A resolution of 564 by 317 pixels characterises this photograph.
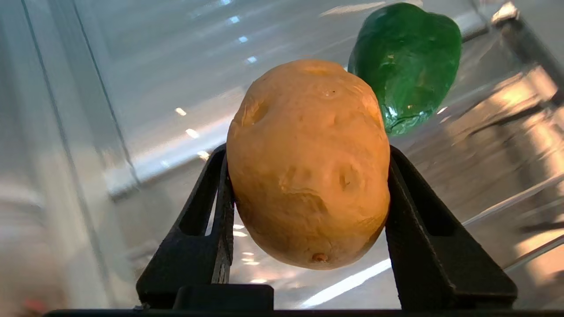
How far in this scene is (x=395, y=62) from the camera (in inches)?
7.22

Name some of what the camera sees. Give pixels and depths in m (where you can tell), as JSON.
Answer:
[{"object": "tan-brown potato", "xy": [309, 163]}, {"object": "dark green bell pepper", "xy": [408, 61], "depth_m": 0.183}, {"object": "clear fridge drawer", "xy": [176, 87]}]

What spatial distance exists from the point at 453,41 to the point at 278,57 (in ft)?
0.465

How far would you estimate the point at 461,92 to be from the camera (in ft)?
0.980

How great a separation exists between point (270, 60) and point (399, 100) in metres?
0.129

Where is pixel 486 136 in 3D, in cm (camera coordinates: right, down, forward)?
(21.1, -2.4, 29.4)

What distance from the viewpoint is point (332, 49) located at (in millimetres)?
270

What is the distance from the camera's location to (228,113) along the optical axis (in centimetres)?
27.0

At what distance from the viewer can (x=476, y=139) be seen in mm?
294

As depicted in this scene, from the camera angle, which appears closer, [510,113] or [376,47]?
[376,47]

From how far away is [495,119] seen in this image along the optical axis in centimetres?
29.6

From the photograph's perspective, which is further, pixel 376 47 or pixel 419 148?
pixel 419 148

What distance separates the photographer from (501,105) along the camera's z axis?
0.974 ft

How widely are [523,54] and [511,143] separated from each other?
0.318 feet

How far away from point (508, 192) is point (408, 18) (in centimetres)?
22.0

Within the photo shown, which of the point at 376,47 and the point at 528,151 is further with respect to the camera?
the point at 528,151

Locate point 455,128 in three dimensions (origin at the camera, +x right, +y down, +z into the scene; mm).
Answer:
(179, -32, 294)

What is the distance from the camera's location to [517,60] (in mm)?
302
